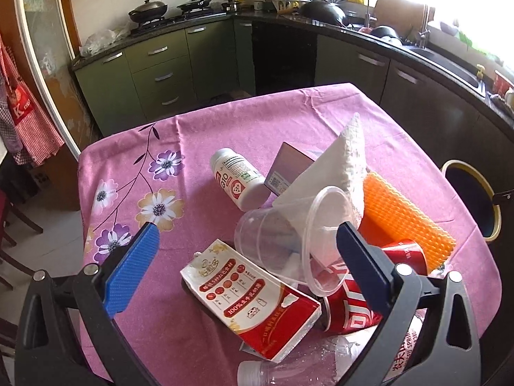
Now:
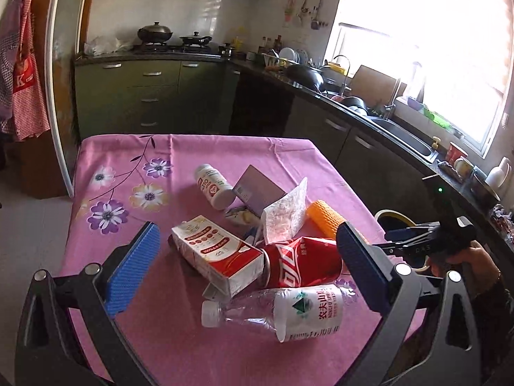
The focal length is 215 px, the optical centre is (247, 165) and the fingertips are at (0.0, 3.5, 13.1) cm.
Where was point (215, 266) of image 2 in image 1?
[249, 340]
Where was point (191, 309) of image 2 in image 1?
[227, 365]
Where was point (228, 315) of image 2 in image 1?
[273, 378]
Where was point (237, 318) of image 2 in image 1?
[285, 381]
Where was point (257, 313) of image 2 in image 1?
[312, 377]
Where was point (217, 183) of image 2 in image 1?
[241, 178]
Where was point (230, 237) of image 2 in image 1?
[265, 279]
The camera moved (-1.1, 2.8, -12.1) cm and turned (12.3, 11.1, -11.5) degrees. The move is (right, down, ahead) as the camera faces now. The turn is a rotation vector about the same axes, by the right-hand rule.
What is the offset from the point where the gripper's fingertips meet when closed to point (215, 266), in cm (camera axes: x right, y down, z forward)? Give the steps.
Match in image 1: (249, 340)
Lens distortion: too large to triangulate
Estimated depth ~ 19.4 cm
Right of the camera ~ -3.1 cm
Down from the camera ~ 10.0 cm
From the fingertips = (right, down, depth) - fingertips = (-3.1, 10.0, 19.4) - (0.0, 3.5, 13.1) = (-3.1, 6.5, 6.3) cm
If I closed now, would that point be between the fingertips? no
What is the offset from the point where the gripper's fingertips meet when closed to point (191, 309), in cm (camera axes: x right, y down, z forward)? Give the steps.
Match in image 1: (227, 365)
Lens distortion: too large to triangulate
Estimated depth ~ 20.7 cm
Right of the camera ~ -6.7 cm
Down from the camera ~ 17.1 cm
From the fingertips = (right, down, depth) - fingertips = (-6.7, 17.1, 20.7) - (0.0, 3.5, 13.1) = (-6.7, 13.6, 7.6) cm
If I closed now, would that point be between the fingertips? no
